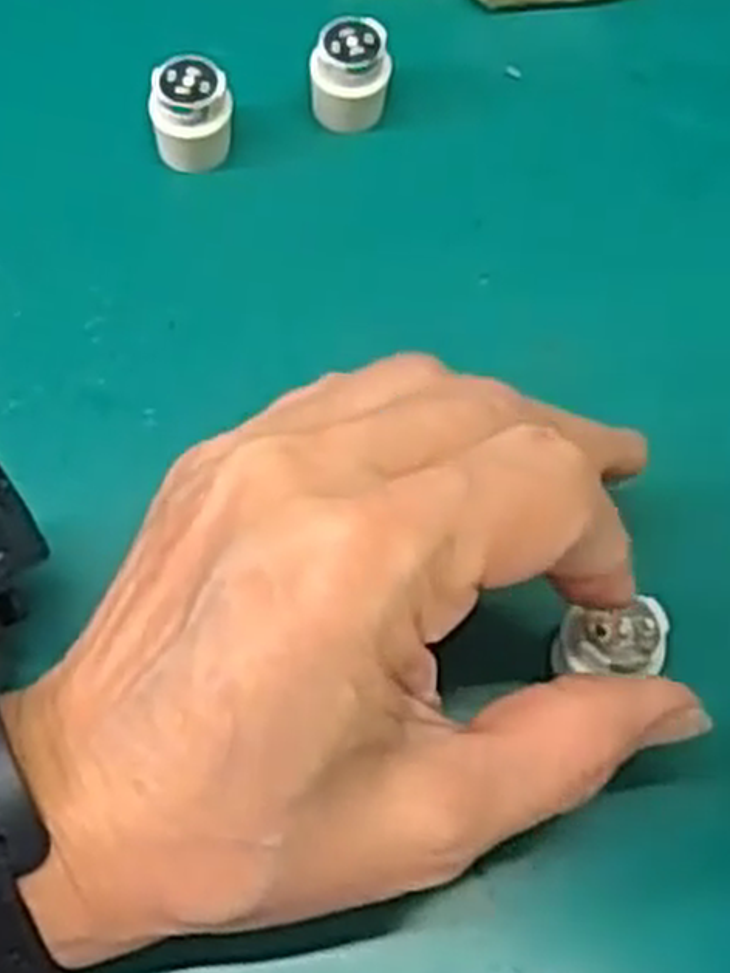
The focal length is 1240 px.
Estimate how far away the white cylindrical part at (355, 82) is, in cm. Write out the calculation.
Edges: (350, 16), (350, 134)
Real span ≈ 3.2 cm
Span in pixels = 134 - 16 = 118 px
Distance = focal length * real span / span in pixels = 1240 * 3.2 / 118 = 33.6 cm
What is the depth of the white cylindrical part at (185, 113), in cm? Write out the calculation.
Edges: (190, 54), (190, 173)
Real span ≈ 3.2 cm
Span in pixels = 173 - 54 = 119 px
Distance = focal length * real span / span in pixels = 1240 * 3.2 / 119 = 33.3 cm
